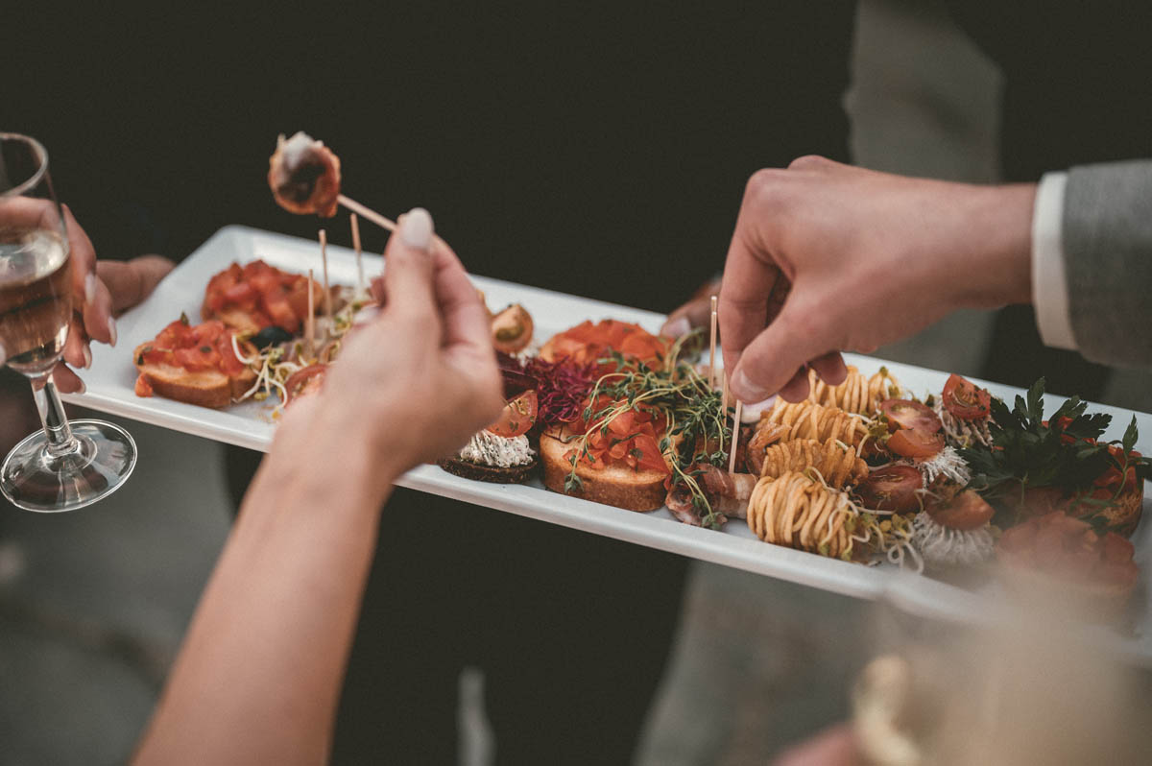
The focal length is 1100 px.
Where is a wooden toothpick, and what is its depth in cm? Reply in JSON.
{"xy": [376, 217], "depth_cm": 47.6}
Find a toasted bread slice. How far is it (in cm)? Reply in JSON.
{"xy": [600, 478], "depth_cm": 51.3}
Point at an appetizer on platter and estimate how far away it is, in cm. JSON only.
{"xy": [192, 364], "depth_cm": 55.8}
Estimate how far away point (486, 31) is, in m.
0.618
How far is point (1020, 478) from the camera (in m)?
0.487
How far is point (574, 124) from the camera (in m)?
0.646
